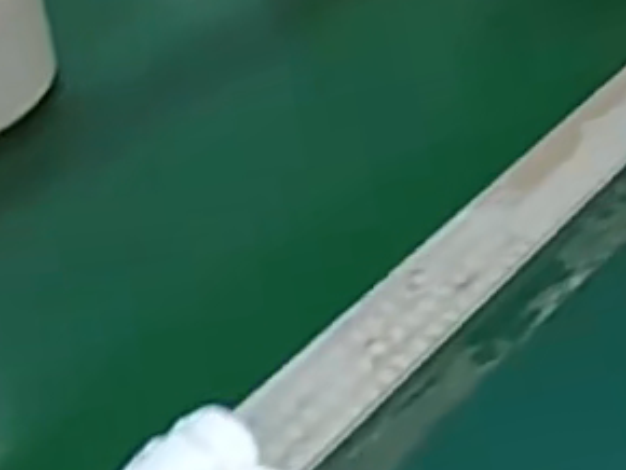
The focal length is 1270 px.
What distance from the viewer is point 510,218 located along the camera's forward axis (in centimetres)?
57.5

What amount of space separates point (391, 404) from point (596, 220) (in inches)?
5.79

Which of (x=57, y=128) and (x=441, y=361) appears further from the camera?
(x=57, y=128)

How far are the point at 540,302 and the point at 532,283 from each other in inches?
0.52

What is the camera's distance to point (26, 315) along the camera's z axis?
27.95 inches

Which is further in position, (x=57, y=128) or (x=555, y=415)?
(x=57, y=128)

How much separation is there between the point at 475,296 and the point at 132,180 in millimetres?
271

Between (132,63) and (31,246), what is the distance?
0.129 meters

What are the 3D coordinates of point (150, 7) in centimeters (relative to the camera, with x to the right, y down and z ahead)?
(-10.3, -14.5, 80.4)

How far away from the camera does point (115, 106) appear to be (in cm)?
74.0

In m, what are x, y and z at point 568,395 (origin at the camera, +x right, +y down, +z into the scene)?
(0.098, 0.062, 0.487)

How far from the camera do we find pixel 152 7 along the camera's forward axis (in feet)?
2.640

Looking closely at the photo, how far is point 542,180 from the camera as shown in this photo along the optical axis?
1.958 feet

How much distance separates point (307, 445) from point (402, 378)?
5.0 cm

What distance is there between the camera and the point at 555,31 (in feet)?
3.393

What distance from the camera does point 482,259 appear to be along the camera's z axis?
1.821 feet

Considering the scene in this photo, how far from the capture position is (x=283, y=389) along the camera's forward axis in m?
0.506

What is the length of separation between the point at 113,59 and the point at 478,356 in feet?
1.111

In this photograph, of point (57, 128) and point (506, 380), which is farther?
point (57, 128)

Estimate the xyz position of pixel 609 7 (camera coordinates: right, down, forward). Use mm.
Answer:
(242, -185, 1017)

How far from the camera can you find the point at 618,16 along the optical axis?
3.327 ft
